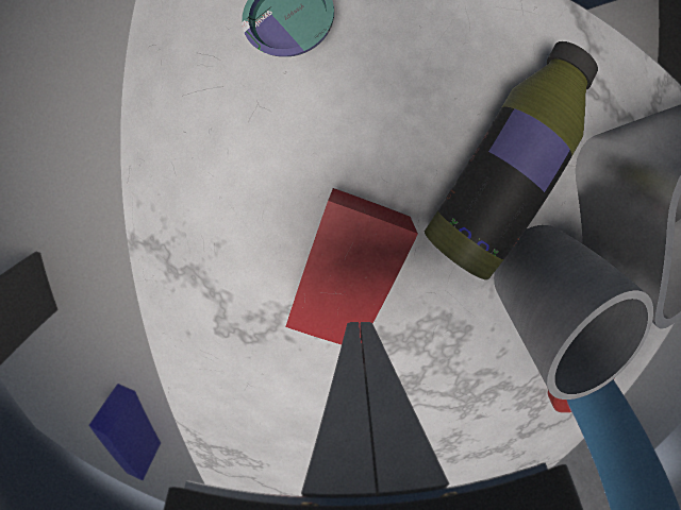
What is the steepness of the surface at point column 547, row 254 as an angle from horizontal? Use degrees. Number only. 88
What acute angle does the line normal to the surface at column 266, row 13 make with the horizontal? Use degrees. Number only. 90
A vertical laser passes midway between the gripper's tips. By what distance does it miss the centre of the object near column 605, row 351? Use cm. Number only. 13.4
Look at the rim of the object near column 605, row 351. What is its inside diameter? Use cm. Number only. 6.7
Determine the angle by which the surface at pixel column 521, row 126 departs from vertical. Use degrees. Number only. 43
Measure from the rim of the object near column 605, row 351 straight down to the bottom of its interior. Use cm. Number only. 9.2
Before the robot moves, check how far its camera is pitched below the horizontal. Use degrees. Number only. 64
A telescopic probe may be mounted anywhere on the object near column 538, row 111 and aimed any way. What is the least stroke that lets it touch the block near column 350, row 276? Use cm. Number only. 0.6
